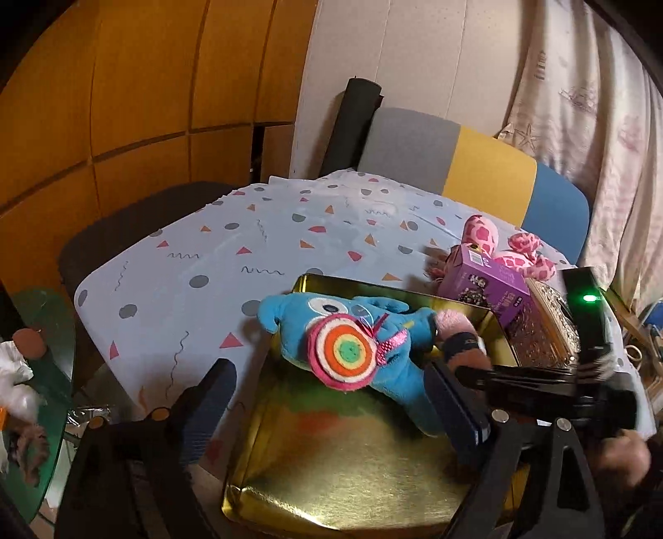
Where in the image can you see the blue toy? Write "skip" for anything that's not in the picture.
(373, 344)
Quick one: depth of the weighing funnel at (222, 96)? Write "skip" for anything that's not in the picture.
skip
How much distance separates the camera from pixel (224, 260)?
40.0 centimetres
